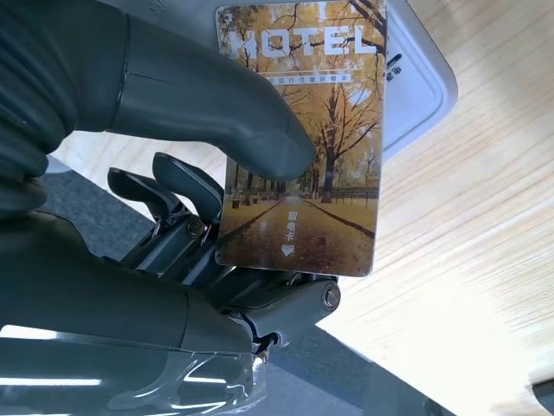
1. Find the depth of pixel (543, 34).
approximately 13.9 centimetres
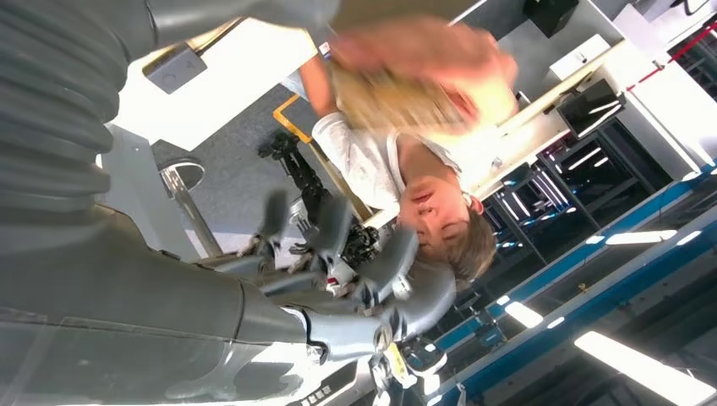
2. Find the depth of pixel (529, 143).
approximately 280.8 centimetres
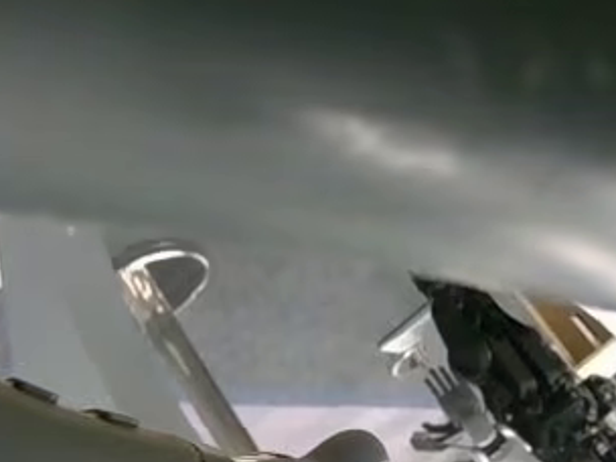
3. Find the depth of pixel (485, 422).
approximately 192.6 centimetres
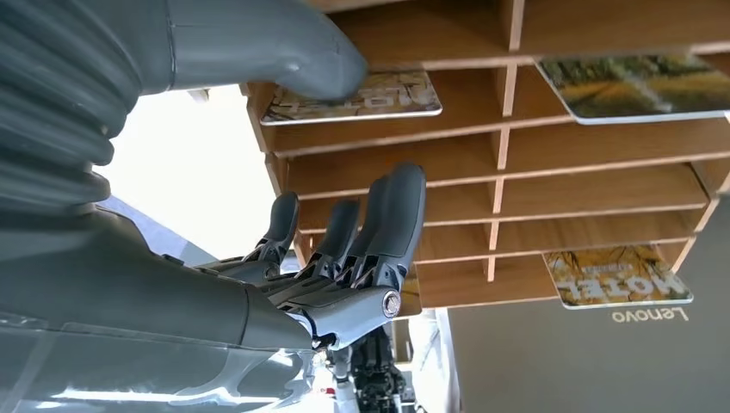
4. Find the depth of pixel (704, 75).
approximately 11.3 centimetres
